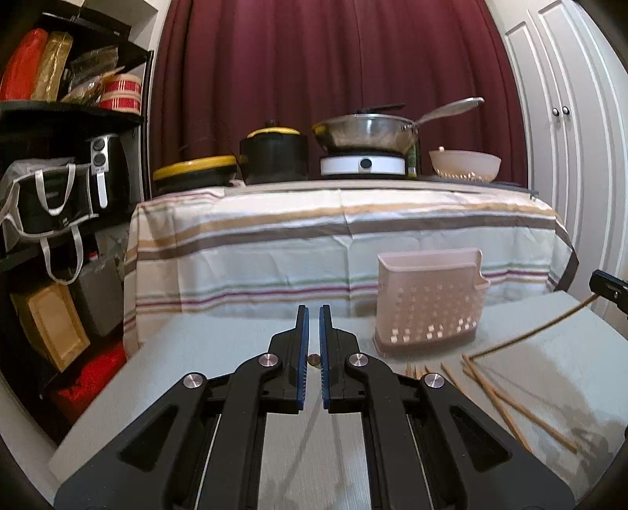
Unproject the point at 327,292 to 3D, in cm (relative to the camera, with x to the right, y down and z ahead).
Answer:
(2.9, 8.3, 52.7)

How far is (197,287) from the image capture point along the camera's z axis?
1.753 ft

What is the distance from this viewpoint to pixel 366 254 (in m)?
0.496

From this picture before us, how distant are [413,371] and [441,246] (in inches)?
11.70

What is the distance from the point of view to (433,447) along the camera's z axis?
45 mm

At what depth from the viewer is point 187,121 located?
855 mm

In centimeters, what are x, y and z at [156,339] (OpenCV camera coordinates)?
(-29.7, 15.9, 36.4)

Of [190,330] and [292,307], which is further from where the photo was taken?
[292,307]

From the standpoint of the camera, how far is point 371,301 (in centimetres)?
52.3

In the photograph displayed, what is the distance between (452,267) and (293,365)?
278 mm

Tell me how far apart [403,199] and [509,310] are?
1.116ft

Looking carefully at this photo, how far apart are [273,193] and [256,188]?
5.7 cm

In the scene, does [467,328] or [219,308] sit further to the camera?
[219,308]

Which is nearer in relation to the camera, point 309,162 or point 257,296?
point 257,296

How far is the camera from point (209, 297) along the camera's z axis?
0.538 metres

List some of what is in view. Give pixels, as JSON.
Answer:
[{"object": "loose chopsticks", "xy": [511, 402]}, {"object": "chopstick", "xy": [313, 359]}]

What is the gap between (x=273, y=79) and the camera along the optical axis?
84.9 centimetres

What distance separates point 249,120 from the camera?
34.84 inches
